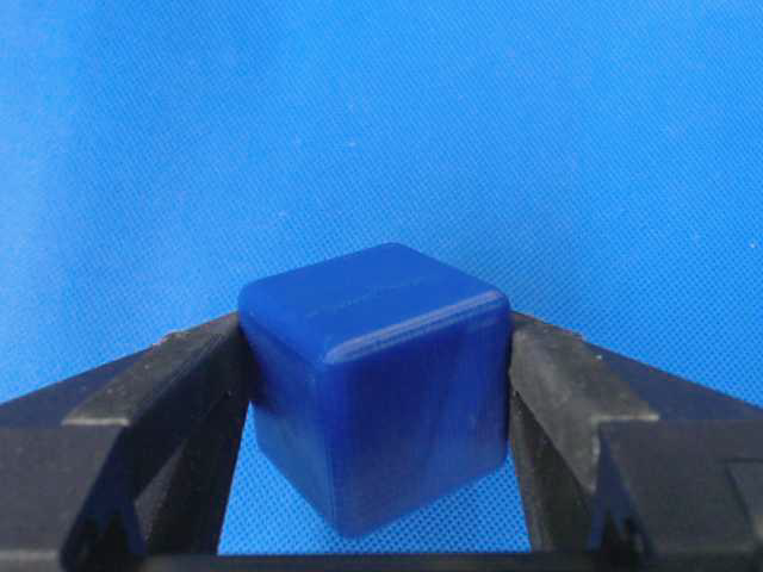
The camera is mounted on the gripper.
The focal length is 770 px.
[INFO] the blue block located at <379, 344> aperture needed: 4.9 centimeters
